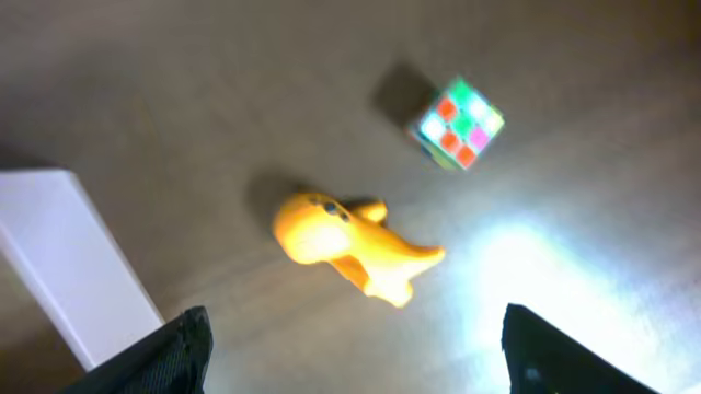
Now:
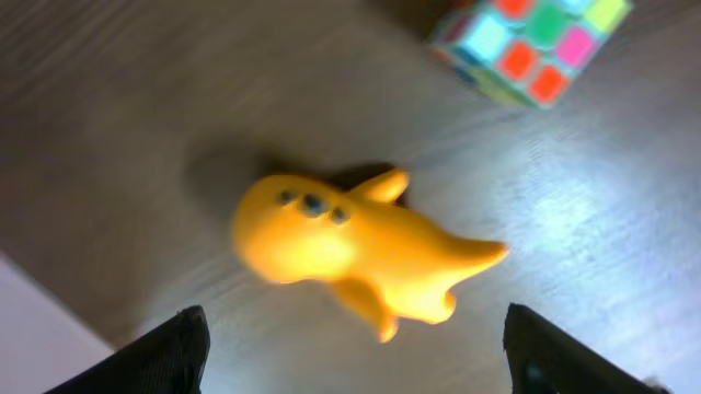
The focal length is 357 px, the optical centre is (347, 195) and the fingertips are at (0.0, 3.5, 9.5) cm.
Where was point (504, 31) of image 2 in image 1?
[441, 125]
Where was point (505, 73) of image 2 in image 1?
[444, 148]
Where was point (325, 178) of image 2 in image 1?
[337, 200]
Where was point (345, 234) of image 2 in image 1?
[348, 230]
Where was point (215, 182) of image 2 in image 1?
[263, 196]
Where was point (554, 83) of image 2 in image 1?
[469, 156]
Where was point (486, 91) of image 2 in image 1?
[437, 160]
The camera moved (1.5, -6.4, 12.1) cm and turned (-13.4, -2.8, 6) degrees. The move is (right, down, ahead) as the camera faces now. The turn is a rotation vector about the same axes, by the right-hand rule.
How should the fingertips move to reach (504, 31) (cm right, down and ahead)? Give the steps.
In image 1: (441, 125)
Lens distortion: small
With the camera's turn undone = (441, 125) rotated by (13.4, 2.8, -6) degrees = (455, 19)
Shift in x = 455 - 504 = -49 px
Pixels from centre = 455 - 347 = 108 px
Depth = (focal length * move right - pixels from centre * move ahead) / shift = (357 * 1.5 - 108 * 12.1) / (-49) = (535.5 - 1306.8) / (-49) = -771.3 / (-49) = 15.7 cm
Right of the camera = (x - centre x) * depth / focal length = (504 - 347) * 15.7 / 357 = 6.9 cm
Down from the camera = (y - centre y) * depth / focal length = (31 - 195) * 15.7 / 357 = -7.2 cm
Offset = (right, down, depth) - fingertips = (6.9, -7.2, 15.7) - (0.0, 3.5, 9.5) = (6.9, -10.7, 6.2) cm
Between the fingers? no
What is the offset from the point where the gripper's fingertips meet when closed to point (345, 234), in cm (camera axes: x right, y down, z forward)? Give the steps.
In image 1: (348, 230)
Lens distortion: small
With the camera's turn undone = (348, 230) rotated by (13.4, 2.8, -6) degrees = (365, 145)
Shift in y = 145 - 234 = -89 px
Pixels from centre = 145 - 195 = -50 px
Depth = (focal length * move down - pixels from centre * move ahead) / shift = (357 * (-6.4) - (-50) * 12.1) / (-89) = (-2284.8 - (-605)) / (-89) = -1679.8 / (-89) = 18.9 cm
Right of the camera = (x - centre x) * depth / focal length = (345 - 347) * 18.9 / 357 = -0.1 cm
Down from the camera = (y - centre y) * depth / focal length = (234 - 195) * 18.9 / 357 = 2.1 cm
Offset = (right, down, depth) - fingertips = (-0.1, 2.1, 18.9) - (0.0, 3.5, 9.5) = (-0.1, -1.4, 9.4) cm
Between the fingers? no
